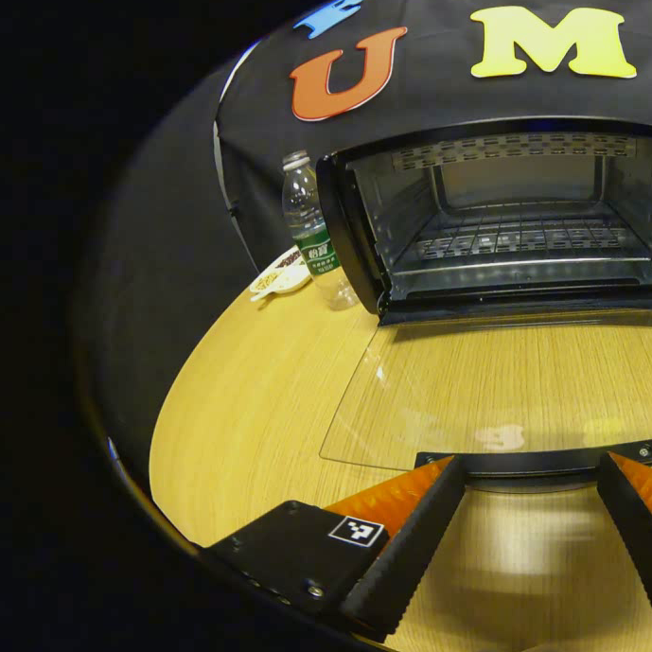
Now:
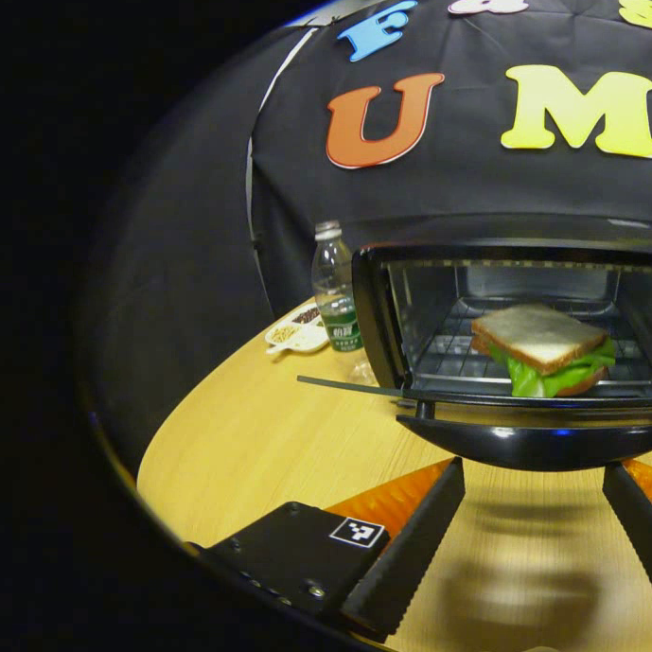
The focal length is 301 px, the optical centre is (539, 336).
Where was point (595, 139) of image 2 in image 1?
[568, 63]
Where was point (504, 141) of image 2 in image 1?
[475, 72]
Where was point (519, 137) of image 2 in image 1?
[489, 67]
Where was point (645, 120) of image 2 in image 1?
[619, 47]
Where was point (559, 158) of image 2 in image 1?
[533, 82]
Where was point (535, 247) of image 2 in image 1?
[504, 119]
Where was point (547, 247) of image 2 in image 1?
[517, 118]
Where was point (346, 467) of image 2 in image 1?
[329, 393]
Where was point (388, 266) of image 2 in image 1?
[354, 166]
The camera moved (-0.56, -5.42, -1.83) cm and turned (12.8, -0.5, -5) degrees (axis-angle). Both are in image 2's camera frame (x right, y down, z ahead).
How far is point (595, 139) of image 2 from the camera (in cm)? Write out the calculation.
Match in image 1: (568, 63)
Lens distortion: too large to triangulate
Depth by eye: about 49.5 cm
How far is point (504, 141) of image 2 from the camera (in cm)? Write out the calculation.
Match in image 1: (475, 72)
Lens distortion: too large to triangulate
Depth by eye: about 49.4 cm
